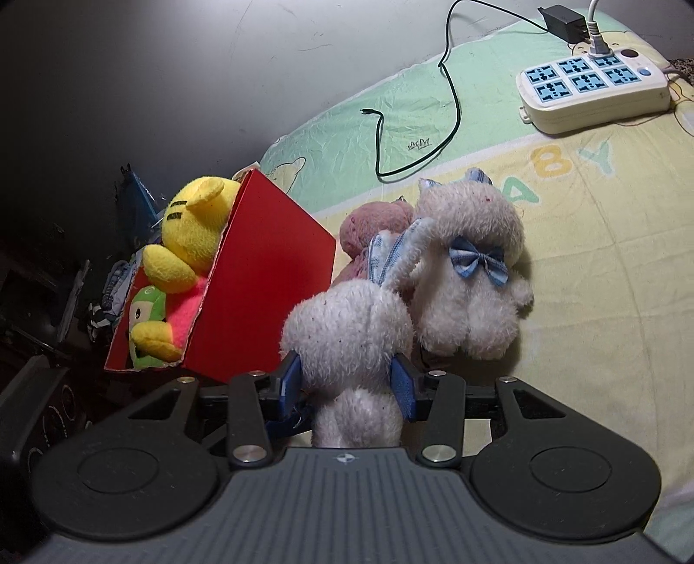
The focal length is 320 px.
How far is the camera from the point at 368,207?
10.63 inches

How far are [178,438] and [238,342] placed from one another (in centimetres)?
17.8

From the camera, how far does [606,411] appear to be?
13.3 cm

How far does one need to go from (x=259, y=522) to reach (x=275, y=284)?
0.795 feet

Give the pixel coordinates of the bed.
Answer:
(607, 260)

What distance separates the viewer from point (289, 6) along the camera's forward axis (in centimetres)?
41.0

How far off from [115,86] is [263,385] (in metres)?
0.90

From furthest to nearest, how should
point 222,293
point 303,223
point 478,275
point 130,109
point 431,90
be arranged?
point 130,109, point 431,90, point 303,223, point 222,293, point 478,275

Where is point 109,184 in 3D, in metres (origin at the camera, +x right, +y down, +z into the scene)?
(-0.846, -0.346, 0.894)

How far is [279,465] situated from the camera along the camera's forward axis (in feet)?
0.18

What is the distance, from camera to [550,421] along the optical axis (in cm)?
6.0

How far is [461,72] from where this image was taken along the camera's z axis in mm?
383

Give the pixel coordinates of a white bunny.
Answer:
(347, 339)

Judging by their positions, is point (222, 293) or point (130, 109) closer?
point (222, 293)

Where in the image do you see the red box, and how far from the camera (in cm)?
(256, 295), 25.4 cm

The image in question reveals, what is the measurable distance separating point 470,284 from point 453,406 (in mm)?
123

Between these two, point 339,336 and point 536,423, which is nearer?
point 536,423

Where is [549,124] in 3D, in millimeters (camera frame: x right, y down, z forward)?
(189, -146, 233)

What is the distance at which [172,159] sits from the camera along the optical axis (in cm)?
77.7

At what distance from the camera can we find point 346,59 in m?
0.50
